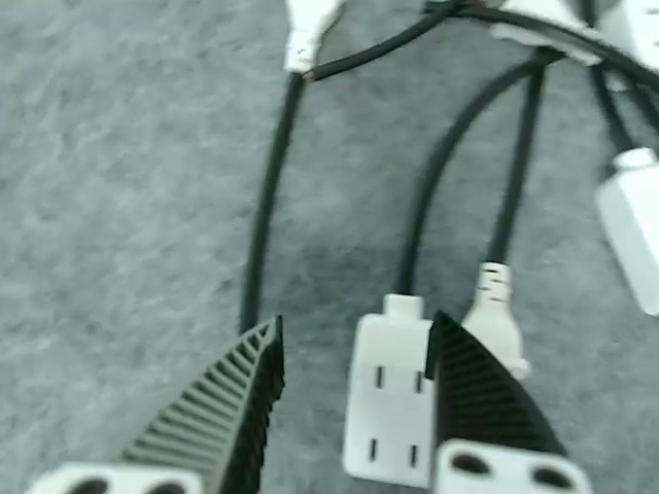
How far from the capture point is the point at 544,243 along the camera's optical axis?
0.172m

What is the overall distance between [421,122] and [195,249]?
0.095 m

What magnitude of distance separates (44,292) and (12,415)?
0.042 metres

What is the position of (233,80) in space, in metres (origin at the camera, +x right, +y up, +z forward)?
(-0.035, 0.062, 0.173)

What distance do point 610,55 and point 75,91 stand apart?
193 millimetres

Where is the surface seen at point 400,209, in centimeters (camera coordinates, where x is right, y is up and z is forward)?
(2.6, 1.4, 17.0)

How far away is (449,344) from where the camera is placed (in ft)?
0.365

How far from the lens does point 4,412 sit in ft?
0.507

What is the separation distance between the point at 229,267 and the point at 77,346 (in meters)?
0.057

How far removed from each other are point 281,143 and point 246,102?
2.1 centimetres

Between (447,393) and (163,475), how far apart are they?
0.180 ft

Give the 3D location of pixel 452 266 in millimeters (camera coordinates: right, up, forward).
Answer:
(45, -7, 169)

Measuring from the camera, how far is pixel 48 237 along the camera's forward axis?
16.2cm

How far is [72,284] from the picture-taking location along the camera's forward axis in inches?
6.32

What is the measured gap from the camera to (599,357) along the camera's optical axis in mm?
169

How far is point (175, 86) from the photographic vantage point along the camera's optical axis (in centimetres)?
17.1

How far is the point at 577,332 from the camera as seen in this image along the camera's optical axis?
0.169 metres

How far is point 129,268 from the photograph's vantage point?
0.162 meters
